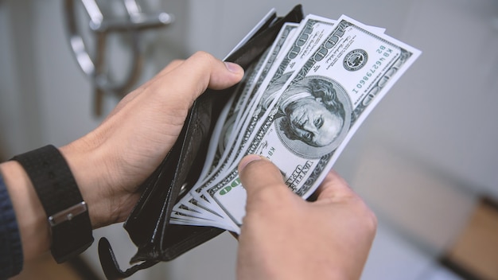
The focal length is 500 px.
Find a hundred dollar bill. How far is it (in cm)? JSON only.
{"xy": [319, 110], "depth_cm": 30.3}
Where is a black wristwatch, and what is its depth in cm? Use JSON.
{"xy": [59, 201], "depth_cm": 30.9}
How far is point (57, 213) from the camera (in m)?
0.311
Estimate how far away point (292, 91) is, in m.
0.313
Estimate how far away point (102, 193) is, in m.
0.343
